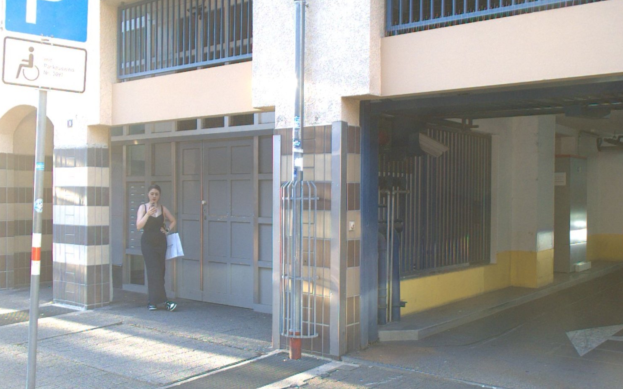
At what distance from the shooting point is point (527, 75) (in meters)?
5.28

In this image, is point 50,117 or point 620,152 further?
point 620,152

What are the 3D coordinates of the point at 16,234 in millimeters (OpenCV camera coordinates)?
(-4762, 622, 10728)

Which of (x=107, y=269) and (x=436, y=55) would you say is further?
(x=107, y=269)

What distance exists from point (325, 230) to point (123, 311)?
11.7 ft

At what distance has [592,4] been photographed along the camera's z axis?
16.6ft

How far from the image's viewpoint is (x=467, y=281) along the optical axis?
8.88 m

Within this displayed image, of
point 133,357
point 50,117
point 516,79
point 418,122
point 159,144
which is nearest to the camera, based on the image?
point 516,79

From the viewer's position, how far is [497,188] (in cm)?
975

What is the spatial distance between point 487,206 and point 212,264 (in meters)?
3.98

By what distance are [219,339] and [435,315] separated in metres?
2.45

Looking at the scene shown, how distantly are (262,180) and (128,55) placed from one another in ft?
10.9

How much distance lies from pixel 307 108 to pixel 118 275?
217 inches

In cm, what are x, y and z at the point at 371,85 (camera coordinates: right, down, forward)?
(52, -91, 600)

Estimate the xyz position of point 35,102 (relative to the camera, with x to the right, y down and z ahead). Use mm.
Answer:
(-3871, -1234, 9379)

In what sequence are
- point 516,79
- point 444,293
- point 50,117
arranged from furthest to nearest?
point 50,117 → point 444,293 → point 516,79

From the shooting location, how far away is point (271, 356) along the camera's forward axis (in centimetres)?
648

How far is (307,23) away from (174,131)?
3.85 m

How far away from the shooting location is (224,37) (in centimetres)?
911

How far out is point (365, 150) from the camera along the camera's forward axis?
21.0 feet

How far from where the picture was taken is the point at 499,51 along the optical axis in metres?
5.47

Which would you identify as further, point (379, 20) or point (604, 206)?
point (604, 206)

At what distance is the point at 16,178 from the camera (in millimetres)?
10693
